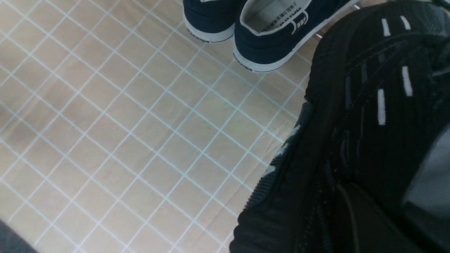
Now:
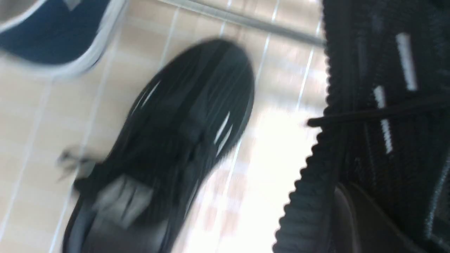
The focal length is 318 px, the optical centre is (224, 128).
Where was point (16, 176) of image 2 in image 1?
[181, 122]
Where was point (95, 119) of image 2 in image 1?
[244, 106]
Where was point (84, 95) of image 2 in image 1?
[243, 87]
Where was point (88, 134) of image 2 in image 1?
[236, 113]
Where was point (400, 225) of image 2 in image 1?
on the gripper
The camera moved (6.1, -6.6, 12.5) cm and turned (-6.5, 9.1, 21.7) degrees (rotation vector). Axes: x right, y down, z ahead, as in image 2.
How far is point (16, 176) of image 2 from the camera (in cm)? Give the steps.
In image 1: (181, 122)
Lens distortion: small
Corrected for the turn = (181, 122) rotated by (6.5, -9.1, -21.7) degrees = (123, 112)
Shift in x = 123 - 16 = 107 px
Pixels from centre = 123 - 224 = -101 px
Depth = (focal length · move right - pixels from centre · move ahead) / shift = (318 · 6.1 - (-101) · 12.5) / 107 = (1939.8 - (-1262.5)) / 107 = 3202.3 / 107 = 29.9 cm
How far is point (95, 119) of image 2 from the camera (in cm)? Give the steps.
In image 1: (244, 106)
Lens distortion: small
Corrected for the turn = (244, 106) rotated by (6.5, -9.1, -21.7) degrees = (178, 74)
Shift in x = 178 - 95 = 83 px
Pixels from centre = 178 - 224 = -46 px
Depth = (focal length · move right - pixels from centre · move ahead) / shift = (318 · 6.1 - (-46) · 12.5) / 83 = (1939.8 - (-575)) / 83 = 2514.8 / 83 = 30.3 cm
